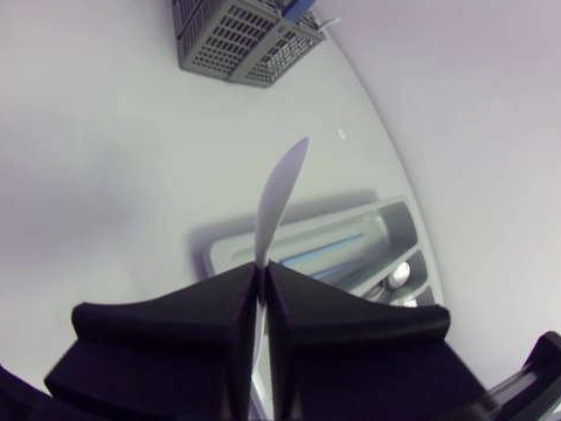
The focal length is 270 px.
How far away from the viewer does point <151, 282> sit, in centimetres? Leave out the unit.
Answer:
18.4
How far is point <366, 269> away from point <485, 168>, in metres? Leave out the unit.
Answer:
0.435
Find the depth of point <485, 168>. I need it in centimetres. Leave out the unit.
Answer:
48.9
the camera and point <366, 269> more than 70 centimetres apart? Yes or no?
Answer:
No
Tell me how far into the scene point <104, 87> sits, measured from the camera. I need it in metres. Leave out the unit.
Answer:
0.198
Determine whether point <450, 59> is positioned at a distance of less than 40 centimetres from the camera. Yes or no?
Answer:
No
